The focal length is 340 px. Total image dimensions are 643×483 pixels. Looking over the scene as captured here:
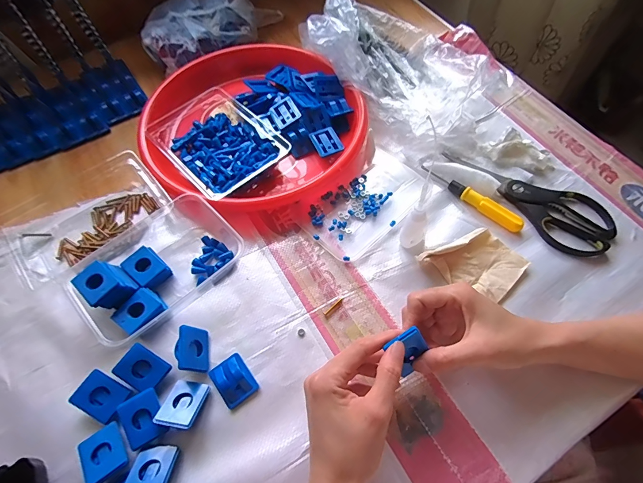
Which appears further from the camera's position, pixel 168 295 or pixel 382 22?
pixel 382 22

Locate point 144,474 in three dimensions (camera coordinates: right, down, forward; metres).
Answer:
(-0.151, 0.201, 0.295)

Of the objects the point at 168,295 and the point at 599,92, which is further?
the point at 599,92

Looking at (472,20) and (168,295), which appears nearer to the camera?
(168,295)

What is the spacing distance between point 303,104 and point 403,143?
0.503 ft

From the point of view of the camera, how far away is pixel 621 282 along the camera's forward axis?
0.366 m

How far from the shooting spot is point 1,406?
1.156 ft

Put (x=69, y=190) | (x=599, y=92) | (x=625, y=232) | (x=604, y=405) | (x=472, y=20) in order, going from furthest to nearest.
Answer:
(x=599, y=92), (x=472, y=20), (x=69, y=190), (x=625, y=232), (x=604, y=405)

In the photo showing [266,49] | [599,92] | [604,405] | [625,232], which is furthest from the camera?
[599,92]

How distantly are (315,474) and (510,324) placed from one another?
0.662 ft

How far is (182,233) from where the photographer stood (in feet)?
1.458

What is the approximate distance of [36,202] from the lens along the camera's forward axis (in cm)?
48.1

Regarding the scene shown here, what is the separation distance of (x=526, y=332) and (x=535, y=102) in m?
0.402

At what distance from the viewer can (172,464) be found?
0.302 metres

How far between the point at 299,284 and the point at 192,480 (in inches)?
8.20

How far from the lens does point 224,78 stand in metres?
0.560

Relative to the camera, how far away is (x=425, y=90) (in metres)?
0.510

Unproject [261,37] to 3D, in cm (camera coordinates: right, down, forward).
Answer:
(-10.2, -35.5, 64.3)

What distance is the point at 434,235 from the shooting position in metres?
0.415

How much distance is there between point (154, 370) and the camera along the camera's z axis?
0.347m

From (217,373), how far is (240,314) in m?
0.065

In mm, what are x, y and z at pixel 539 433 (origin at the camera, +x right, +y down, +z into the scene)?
(204, 179, 296)

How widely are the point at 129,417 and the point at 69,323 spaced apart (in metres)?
0.138
